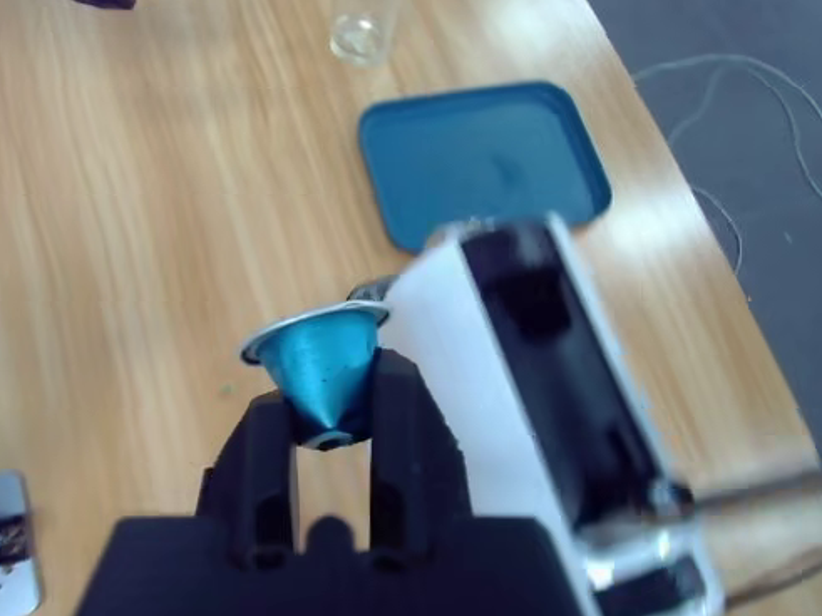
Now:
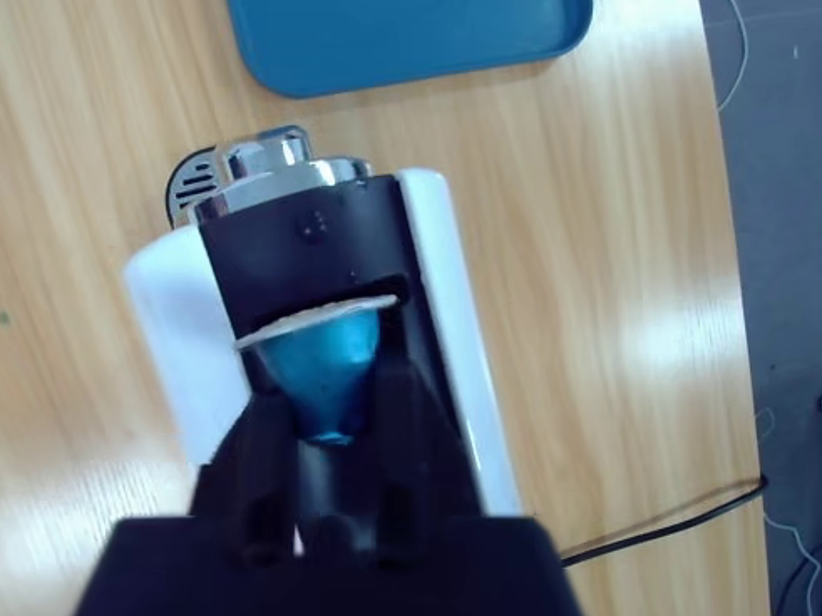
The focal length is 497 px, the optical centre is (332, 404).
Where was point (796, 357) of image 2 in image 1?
out of view
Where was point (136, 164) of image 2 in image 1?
[318, 298]
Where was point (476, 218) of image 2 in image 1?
hidden
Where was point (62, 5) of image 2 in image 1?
[278, 213]
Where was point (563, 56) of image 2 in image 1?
[597, 224]
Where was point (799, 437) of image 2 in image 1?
out of view
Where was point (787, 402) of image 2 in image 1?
out of view
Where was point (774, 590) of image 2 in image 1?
out of view
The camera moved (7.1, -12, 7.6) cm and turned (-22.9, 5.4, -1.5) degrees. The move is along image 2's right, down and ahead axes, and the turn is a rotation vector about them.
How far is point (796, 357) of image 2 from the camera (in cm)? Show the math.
In image 1: out of view, so can't triangulate
Estimated depth ≈ 131.7 cm
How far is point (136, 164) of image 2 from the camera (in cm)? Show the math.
In image 1: (318, 298)
Lens distortion: small
With the camera's turn undone = (318, 298) rotated by (22.9, -5.4, 1.5) degrees = (269, 54)
Disparity in x = 269 - 136 = 133 px
Pixels from centre = 269 - 332 = -63 px
Depth = (focal length · move right - pixels from centre · move ahead) / disparity = (497 · 7.1 - (-63) · 7.6) / 133 = (3528.7 - (-478.8)) / 133 = 4007.5 / 133 = 30.1 cm
